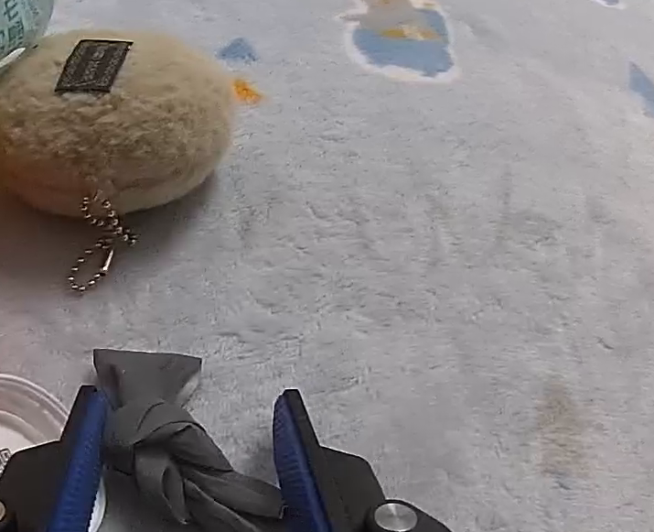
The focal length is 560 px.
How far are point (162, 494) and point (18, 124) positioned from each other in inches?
3.94

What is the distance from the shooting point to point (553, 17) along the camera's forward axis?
0.977ft

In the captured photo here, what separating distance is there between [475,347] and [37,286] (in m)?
0.123

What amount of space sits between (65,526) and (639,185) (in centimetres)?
23.8

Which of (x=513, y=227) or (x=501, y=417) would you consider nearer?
(x=501, y=417)

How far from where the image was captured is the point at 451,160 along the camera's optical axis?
0.651 ft

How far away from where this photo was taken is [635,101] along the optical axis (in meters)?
0.259

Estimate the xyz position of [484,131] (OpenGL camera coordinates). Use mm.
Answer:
(64, 52, -213)

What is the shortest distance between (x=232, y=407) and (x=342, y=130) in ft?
0.359

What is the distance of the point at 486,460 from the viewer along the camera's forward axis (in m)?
0.134

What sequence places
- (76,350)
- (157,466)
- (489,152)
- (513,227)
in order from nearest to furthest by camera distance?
(157,466) < (76,350) < (513,227) < (489,152)

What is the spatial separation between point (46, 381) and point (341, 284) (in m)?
0.084

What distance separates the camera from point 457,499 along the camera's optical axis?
12.7 centimetres

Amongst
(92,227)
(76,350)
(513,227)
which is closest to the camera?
(76,350)

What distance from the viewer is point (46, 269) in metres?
0.143

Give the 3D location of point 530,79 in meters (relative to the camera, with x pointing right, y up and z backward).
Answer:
(0.100, 0.086, -0.245)

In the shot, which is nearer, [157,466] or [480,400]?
[157,466]

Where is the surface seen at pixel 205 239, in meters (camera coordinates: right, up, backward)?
(-0.035, 0.008, -0.159)

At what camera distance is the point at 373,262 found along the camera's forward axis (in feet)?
0.541

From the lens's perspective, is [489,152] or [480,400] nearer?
[480,400]

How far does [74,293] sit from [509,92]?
0.197 m

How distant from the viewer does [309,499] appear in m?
0.085

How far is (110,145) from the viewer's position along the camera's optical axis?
0.428 feet
